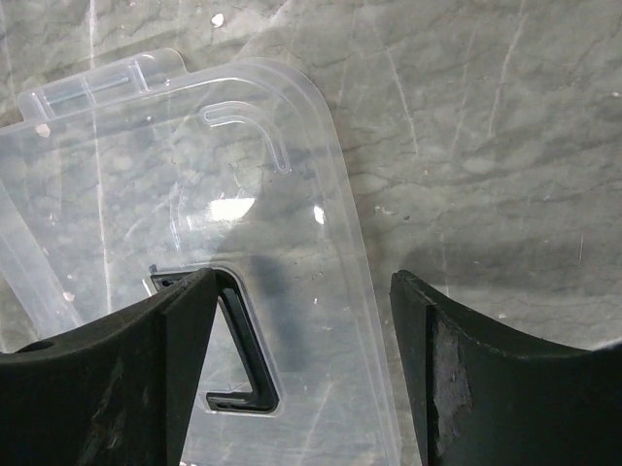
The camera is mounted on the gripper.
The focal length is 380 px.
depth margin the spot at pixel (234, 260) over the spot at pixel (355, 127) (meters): 0.04
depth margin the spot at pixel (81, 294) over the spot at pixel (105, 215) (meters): 0.03
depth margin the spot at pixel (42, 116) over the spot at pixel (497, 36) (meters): 0.05
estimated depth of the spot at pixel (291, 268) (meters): 0.17
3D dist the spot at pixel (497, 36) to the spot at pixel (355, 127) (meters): 0.05
